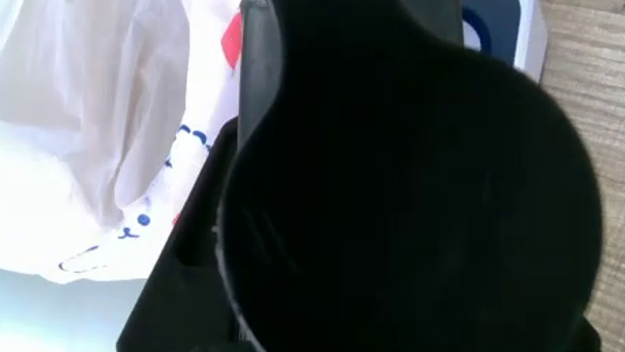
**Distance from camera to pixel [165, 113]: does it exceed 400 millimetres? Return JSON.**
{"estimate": false}

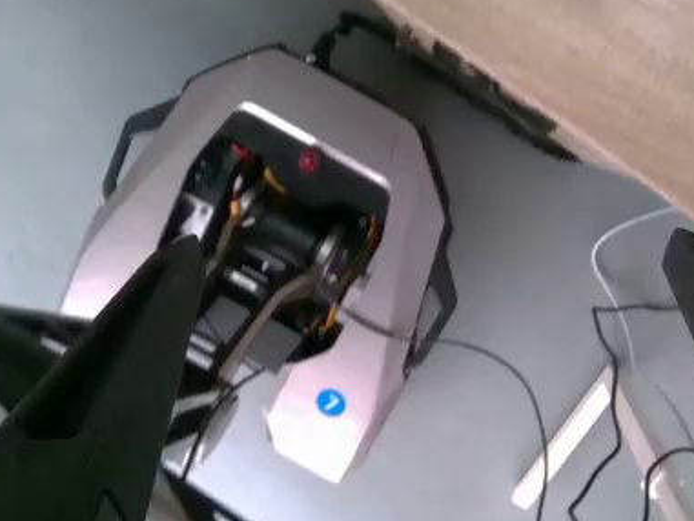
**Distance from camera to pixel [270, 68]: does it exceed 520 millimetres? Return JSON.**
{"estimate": true}

